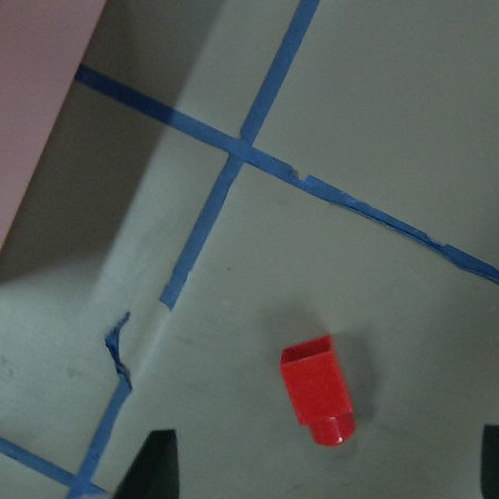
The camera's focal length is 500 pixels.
will need to grip the red block, how wide is it
A: 1.6 centimetres B: 3.1 centimetres
B: 3.1 centimetres
The red block — real length?
A: 5.9 centimetres B: 10.4 centimetres
A: 5.9 centimetres
The red block is how far from the camera?
A: 27.0 centimetres B: 9.3 centimetres C: 13.3 centimetres D: 19.0 centimetres
A: 27.0 centimetres
